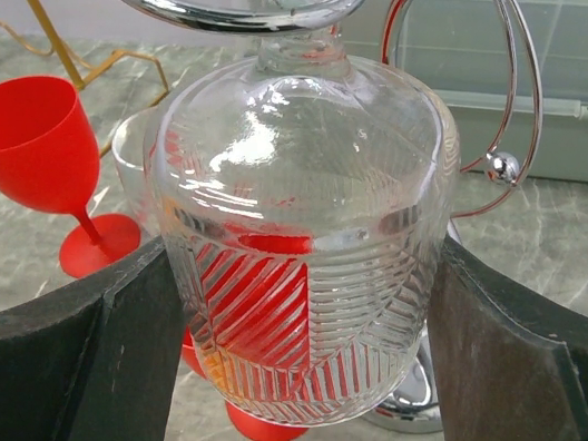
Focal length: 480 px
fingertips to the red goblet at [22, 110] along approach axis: 19.6 centimeters
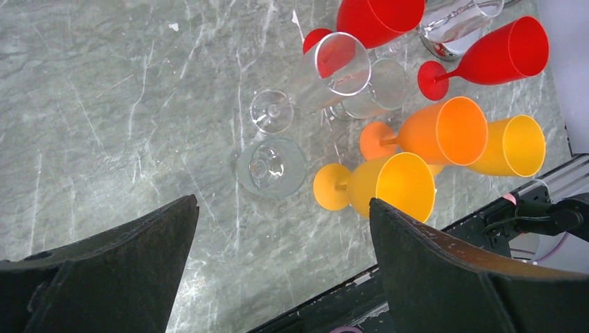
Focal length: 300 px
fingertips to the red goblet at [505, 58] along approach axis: 28.3 centimeters
